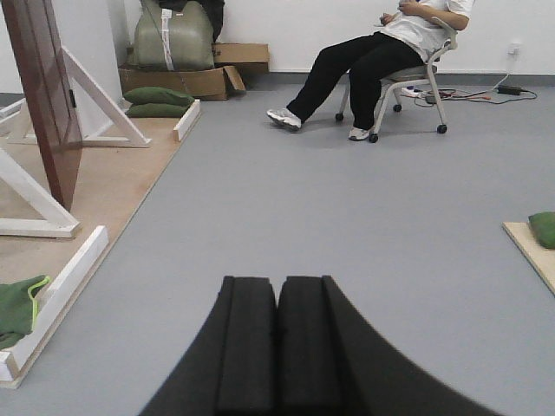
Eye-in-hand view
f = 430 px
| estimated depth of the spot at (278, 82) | 3.9 meters |
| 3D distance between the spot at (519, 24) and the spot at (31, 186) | 3.8 meters |
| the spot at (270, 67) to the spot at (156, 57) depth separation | 0.6 meters |
